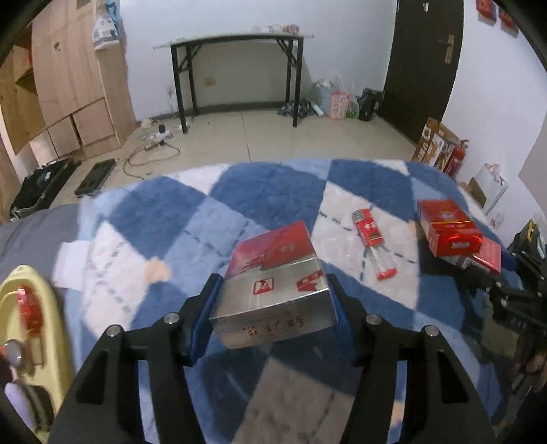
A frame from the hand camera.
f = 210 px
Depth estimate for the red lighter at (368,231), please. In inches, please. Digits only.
8.0

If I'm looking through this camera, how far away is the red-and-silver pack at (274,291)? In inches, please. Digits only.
3.7

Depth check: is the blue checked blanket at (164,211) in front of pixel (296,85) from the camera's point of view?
yes

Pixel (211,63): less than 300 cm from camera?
yes

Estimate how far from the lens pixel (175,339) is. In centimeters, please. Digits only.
6.7

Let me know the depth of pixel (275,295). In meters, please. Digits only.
0.090

